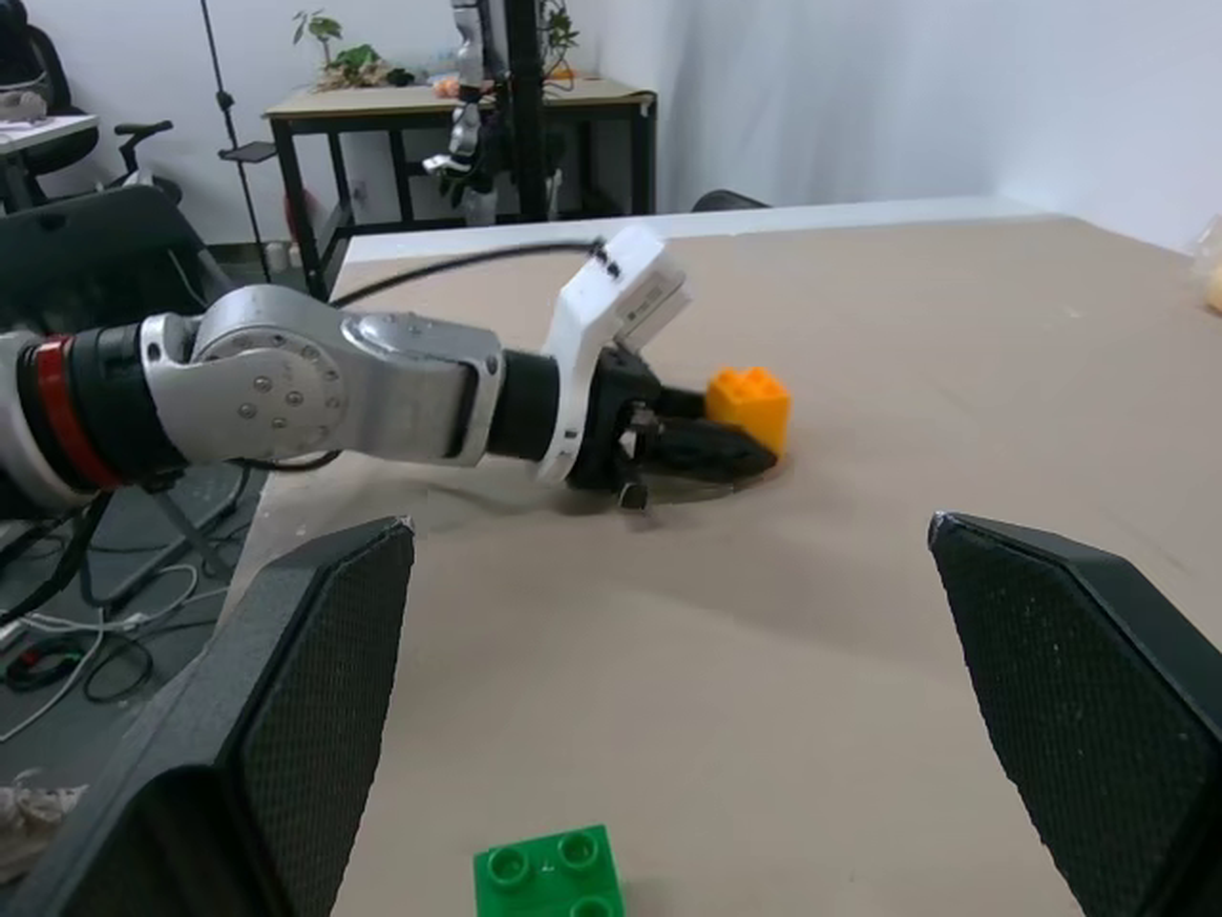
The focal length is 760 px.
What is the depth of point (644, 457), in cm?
34.6
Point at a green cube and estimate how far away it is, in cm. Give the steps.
Position in the image: (548, 877)
Edges: (474, 871), (617, 871)
Span in pixels = 617 - 474 = 143 px
Physical span: about 3.2 cm
Distance = focal length * physical span / span in pixels = 760 * 3.2 / 143 = 17.0 cm
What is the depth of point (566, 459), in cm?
32.9
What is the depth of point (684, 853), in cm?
20.4
